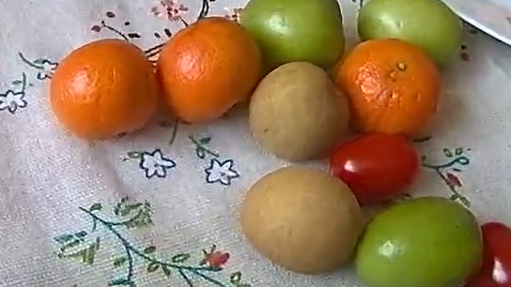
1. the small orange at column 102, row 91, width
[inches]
1.2 inches.
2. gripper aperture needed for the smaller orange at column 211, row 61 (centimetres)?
3.0 centimetres.
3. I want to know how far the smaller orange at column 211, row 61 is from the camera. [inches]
7.4 inches.
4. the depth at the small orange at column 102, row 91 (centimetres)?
18.3 centimetres.
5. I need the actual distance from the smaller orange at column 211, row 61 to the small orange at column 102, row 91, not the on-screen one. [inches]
1.2 inches.
